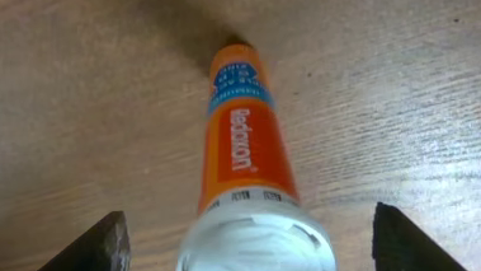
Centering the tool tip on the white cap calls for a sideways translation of 0.2 inches to the right.
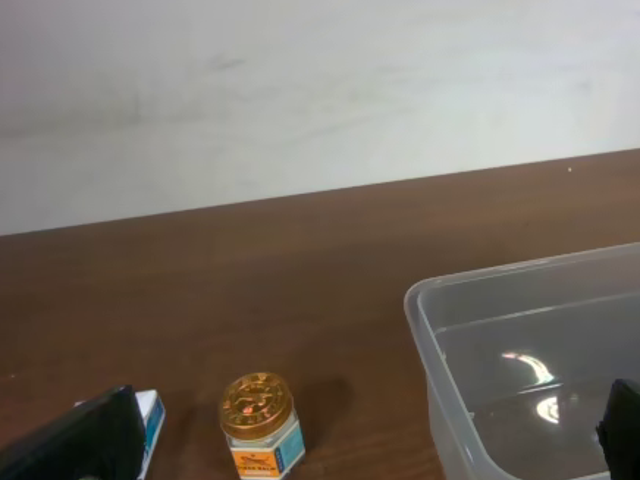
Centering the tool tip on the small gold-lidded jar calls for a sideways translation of 2.4 inches to the left.
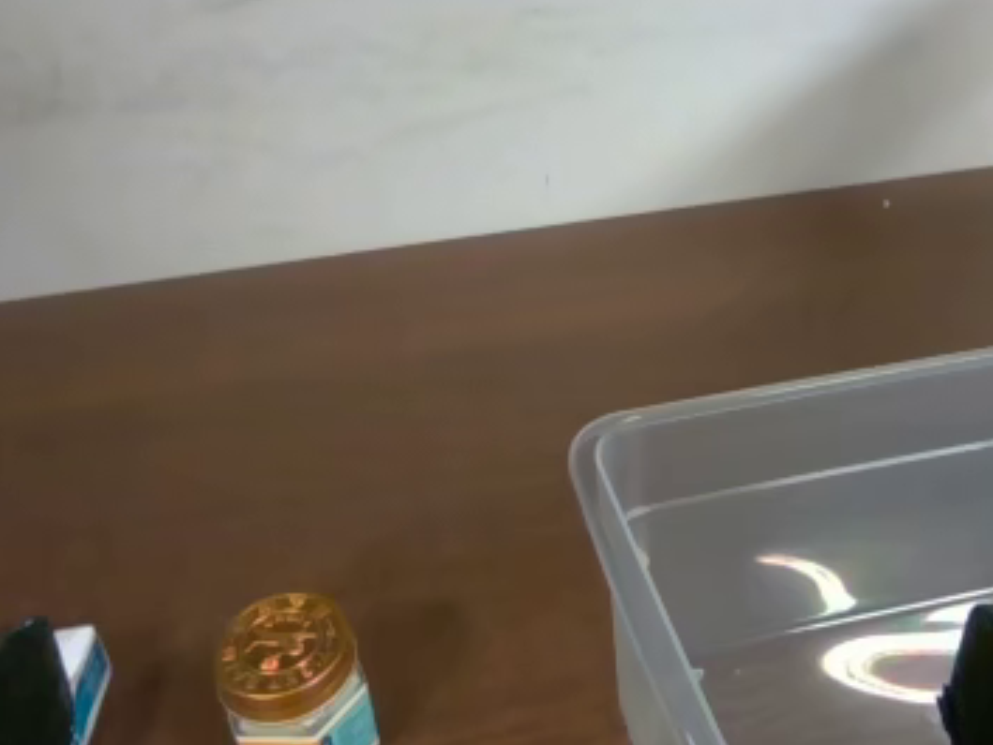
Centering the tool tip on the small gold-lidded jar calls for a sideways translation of 2.4 inches to the left.
